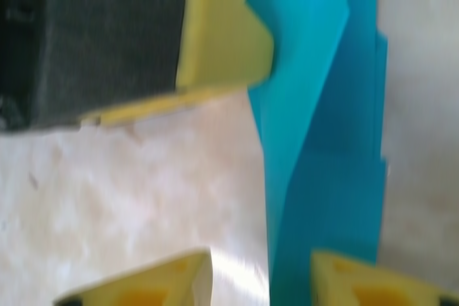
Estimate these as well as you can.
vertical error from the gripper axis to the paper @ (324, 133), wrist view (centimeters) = 2.8 up
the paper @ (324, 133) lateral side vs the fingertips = right
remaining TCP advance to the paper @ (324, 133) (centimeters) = 3.1
